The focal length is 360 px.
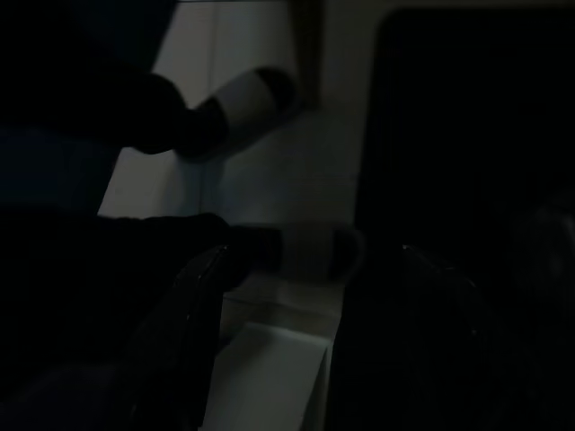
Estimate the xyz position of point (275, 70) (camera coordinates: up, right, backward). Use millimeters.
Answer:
(255, -22, -624)

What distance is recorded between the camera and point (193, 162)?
68.5cm

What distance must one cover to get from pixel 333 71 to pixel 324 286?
369 millimetres

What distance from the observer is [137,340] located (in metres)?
0.081

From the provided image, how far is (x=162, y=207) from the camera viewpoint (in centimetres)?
71.2

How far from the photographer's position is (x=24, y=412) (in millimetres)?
110

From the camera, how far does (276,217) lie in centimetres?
65.2

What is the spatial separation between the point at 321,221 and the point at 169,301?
0.555 m

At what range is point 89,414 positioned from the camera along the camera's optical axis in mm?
74

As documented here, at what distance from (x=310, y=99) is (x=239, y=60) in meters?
0.151

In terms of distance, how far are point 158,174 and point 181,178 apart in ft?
0.172

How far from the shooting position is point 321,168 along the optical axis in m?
0.626

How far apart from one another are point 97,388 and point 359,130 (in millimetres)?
581

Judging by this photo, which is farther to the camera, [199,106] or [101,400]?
[199,106]

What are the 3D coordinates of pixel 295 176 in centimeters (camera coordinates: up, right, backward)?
(7.2, 1.3, -63.9)

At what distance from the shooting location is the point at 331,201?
624 mm

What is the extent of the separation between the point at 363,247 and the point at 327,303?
0.385 ft

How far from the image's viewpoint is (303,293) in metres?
0.645

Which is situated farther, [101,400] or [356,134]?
[356,134]

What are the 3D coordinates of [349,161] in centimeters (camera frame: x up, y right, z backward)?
(9.5, 10.5, -61.3)

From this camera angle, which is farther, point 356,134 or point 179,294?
point 356,134
